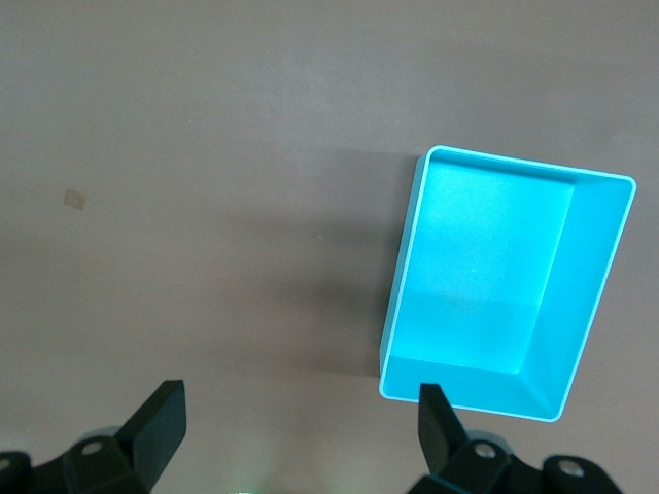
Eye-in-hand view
Between the bin near (592, 288) and the point at (185, 471), the one that lies farther from the camera is the point at (185, 471).
In this image, the depth of the point at (445, 238) is roughly 0.562 m.
The estimated depth of the point at (501, 380) from the camera is 0.588 m.
Measured from the camera, the point at (534, 423) is 0.628 m away.
The 3D distance between the point at (185, 471) and the bin near (592, 288) comes to 0.677 m.
Relative to the camera, the point at (303, 368) sits at a depth of 0.615 m.
Measured from the camera, the point at (13, 276) is 0.589 m away.
The vector from the point at (13, 276) to the point at (303, 368) has a length of 0.455 m.
